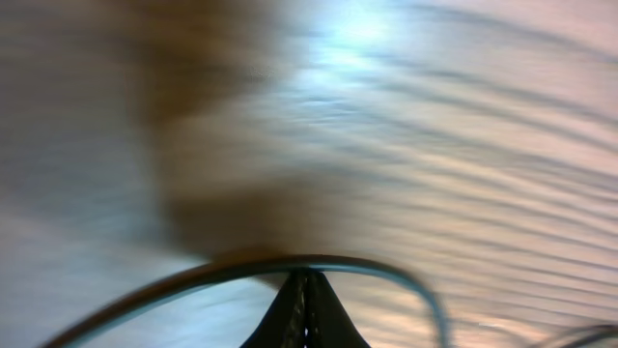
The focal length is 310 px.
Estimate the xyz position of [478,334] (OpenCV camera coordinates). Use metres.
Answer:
(0.071, 0.067, 0.130)

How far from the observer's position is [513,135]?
3.61 inches

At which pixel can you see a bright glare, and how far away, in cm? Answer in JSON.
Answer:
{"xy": [357, 28], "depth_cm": 7.0}

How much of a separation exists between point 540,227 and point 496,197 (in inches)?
1.06

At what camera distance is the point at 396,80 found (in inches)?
3.04

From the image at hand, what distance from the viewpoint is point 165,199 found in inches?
3.04

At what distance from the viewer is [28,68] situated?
60mm

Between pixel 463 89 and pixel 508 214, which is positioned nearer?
pixel 463 89

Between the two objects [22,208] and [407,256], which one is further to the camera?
[407,256]

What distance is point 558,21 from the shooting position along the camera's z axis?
0.080 meters

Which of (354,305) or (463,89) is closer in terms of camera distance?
(463,89)

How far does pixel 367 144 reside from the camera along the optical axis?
8.3 cm

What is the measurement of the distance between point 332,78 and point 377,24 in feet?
0.051

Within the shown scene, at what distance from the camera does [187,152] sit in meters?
0.074

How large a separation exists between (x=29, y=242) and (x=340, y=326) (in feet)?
0.248

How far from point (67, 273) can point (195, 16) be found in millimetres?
71

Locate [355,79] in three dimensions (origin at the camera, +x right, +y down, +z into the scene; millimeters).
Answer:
(11, -23, 75)

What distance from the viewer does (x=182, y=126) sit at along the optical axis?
0.233ft
